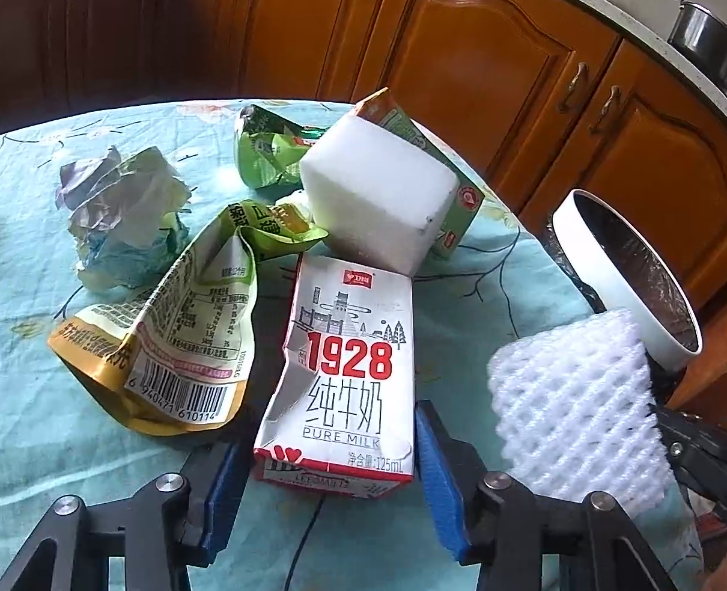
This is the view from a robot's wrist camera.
Q1. Locate the foam block with one point.
A1. <376, 205>

